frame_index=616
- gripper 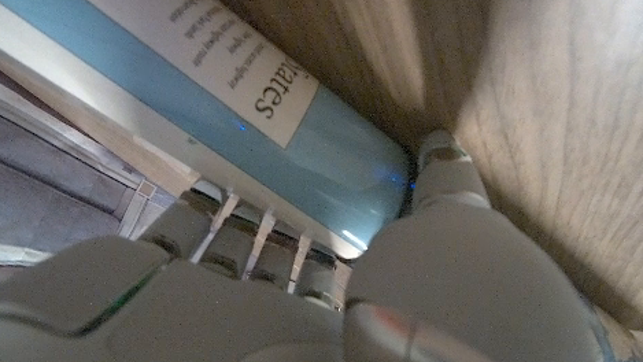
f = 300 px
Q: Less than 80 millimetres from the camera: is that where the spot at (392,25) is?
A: Nope.
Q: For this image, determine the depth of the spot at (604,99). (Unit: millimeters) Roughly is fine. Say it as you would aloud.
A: Ninety-eight millimetres.
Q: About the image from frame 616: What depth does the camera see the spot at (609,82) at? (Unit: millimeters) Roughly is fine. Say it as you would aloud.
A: Ninety-four millimetres.
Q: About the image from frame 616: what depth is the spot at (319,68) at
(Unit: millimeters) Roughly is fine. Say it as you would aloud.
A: One hundred forty millimetres.
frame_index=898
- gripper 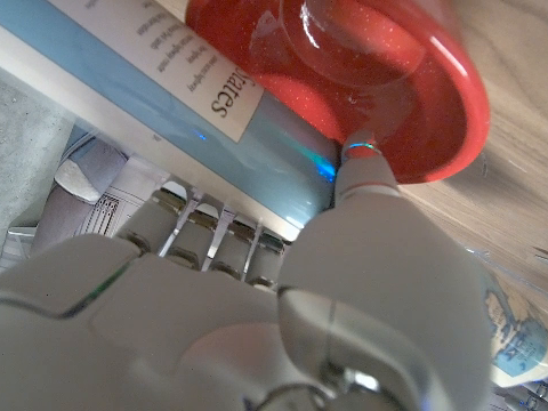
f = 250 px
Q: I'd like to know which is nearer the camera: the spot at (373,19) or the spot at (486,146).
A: The spot at (373,19).
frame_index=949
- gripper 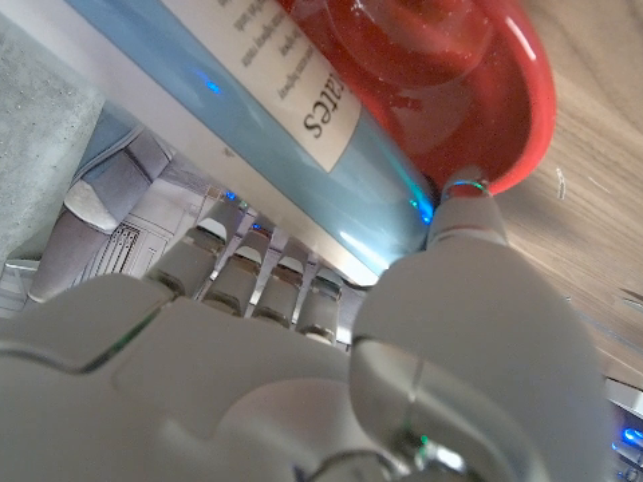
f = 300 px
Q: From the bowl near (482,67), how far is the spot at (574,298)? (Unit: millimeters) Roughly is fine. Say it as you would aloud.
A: Three hundred seventy-four millimetres.
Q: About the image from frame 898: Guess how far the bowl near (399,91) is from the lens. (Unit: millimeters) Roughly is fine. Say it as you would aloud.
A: One hundred seventy-four millimetres.
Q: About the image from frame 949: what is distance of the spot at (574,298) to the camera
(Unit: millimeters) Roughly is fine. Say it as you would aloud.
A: Three hundred ninety-two millimetres.
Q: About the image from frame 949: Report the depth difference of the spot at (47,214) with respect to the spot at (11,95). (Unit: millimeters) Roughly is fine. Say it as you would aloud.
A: One hundred sixty-four millimetres.
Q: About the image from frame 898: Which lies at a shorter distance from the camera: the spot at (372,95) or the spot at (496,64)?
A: The spot at (496,64).
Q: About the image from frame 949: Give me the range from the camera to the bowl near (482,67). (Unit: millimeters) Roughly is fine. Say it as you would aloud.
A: One hundred fifty-seven millimetres.
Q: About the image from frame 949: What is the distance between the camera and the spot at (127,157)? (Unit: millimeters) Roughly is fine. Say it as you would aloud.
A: Five hundred seventy-nine millimetres.
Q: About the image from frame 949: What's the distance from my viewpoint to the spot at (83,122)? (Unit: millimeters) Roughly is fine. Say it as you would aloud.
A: Five hundred ninety-three millimetres.
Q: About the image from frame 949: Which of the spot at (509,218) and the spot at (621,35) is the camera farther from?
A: The spot at (509,218).
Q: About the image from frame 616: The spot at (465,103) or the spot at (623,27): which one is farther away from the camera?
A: The spot at (465,103).
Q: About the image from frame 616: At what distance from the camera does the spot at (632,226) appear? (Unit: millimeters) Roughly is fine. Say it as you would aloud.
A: One hundred thirty-four millimetres.
